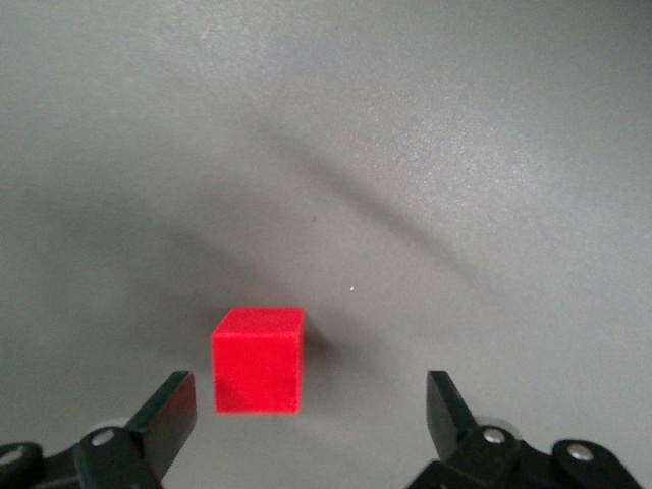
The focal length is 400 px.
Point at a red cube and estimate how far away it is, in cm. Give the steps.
Location: (258, 359)
Edges: (212, 361), (303, 361)
Span in pixels = 303 − 212 = 91 px
True span ≈ 3.5 cm
Depth = focal length × true span / span in pixels = 400 × 3.5 / 91 = 15.4 cm
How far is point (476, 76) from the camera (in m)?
0.185
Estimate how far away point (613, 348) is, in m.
0.202
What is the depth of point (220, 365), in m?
0.152
